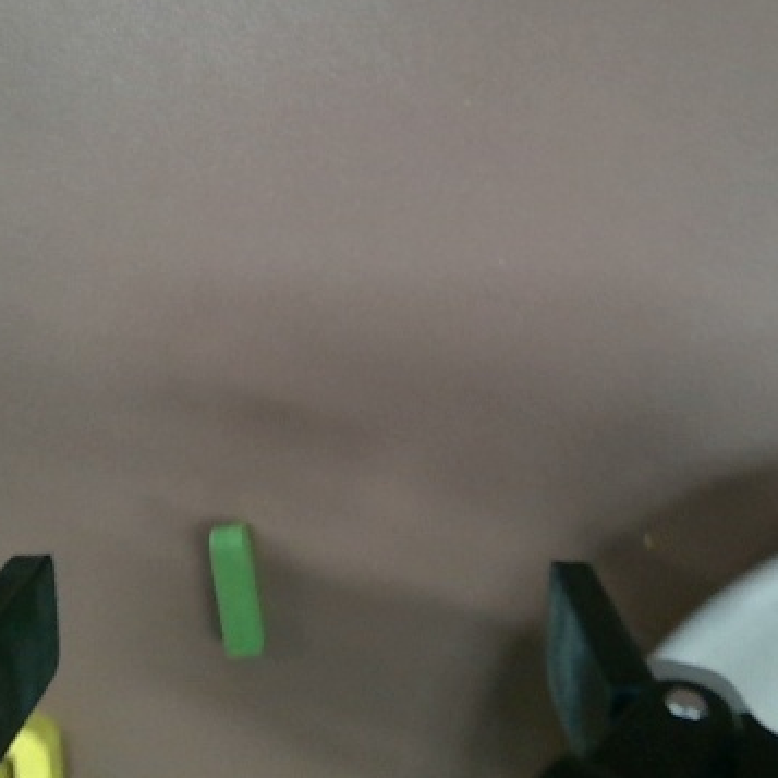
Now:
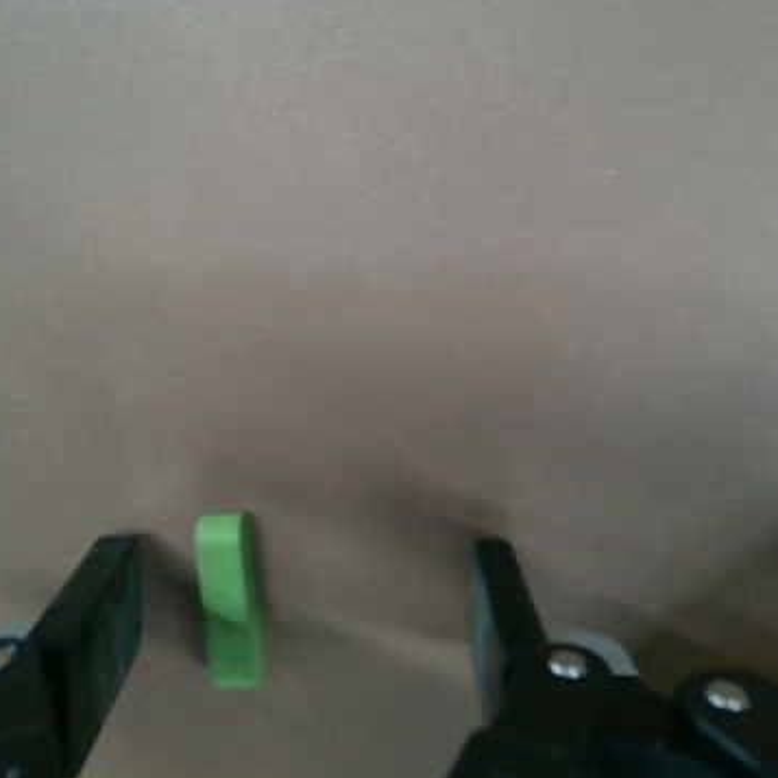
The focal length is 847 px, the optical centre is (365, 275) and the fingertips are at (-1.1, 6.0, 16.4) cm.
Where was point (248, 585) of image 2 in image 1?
[253, 577]
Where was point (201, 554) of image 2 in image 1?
[214, 557]
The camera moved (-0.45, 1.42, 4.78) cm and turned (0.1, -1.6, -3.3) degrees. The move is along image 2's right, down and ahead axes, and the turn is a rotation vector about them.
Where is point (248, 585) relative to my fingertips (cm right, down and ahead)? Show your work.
In image 1: (253, 577)
Lens distortion: small, but there's too little parallax to triangulate reliably
Depth by eye ≈ 15.2 cm
Right of the camera = (x - centre x) * depth / focal length = (248 - 365) * 15.2 / 847 = -2.1 cm
Down from the camera = (y - centre y) * depth / focal length = (585 - 275) * 15.2 / 847 = 5.6 cm
From the fingertips = (right, down, depth) - fingertips = (-2.1, 5.6, 15.2) - (-1.1, 6.0, 16.4) = (-1.0, -0.4, -1.2) cm
Would closing now pinch that exact spot? yes
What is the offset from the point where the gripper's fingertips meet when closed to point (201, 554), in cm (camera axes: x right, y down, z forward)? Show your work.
In image 1: (214, 557)
Lens distortion: small
With the camera's turn undone = (214, 557) rotated by (-0.1, 1.6, 3.3) degrees = (222, 549)
Parallax in x = 222 - 201 = 21 px
Pixels from centre = 222 - 365 = -143 px
Depth = (focal length * move right - pixels from centre * move ahead) / parallax = (847 * (-0.45) - (-143) * 4.78) / 21 = (-381.15 - (-683.54)) / 21 = 302.39 / 21 = 14.4 cm
Right of the camera = (x - centre x) * depth / focal length = (201 - 365) * 14.4 / 847 = -2.8 cm
Down from the camera = (y - centre y) * depth / focal length = (554 - 275) * 14.4 / 847 = 4.7 cm
From the fingertips = (right, down, depth) - fingertips = (-2.8, 4.7, 14.4) - (-1.1, 6.0, 16.4) = (-1.7, -1.3, -2.0) cm
Would closing now pinch that exact spot? maybe
